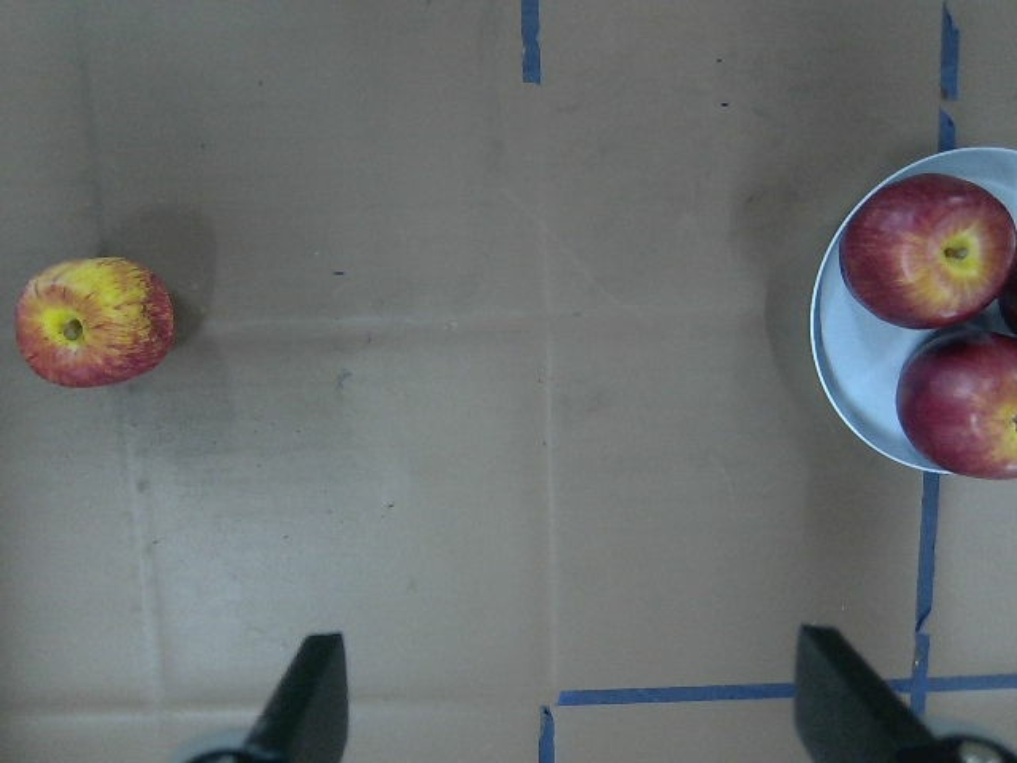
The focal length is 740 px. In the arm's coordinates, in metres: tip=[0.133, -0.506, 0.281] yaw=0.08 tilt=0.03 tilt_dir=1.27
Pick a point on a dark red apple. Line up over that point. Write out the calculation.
Dark red apple: pixel (958, 382)
Spot straight below the gripper: (530, 446)
Gap right in the picture ~ 0.221 m
Gap up in the picture ~ 0.037 m
Picture right, in the arm's axes = (cos(yaw), sin(yaw)) = (cos(0.08), sin(0.08)) = (0.997, 0.080)
Picture up, in the arm's axes = (-sin(yaw), cos(yaw)) = (-0.080, 0.997)
Move = gap right * picture right + gap up * picture up = 0.221 * (0.997, 0.080) + 0.037 * (-0.080, 0.997) = (0.217, 0.055) m
Target = tip + move = (0.133, -0.506) + (0.217, 0.055) = (0.350, -0.451) m
Distance to move = sqrt(0.217**2 + 0.055**2) = 0.224 m
Lined up already (within 0.02 m)? 0.224 >= 0.02, so no
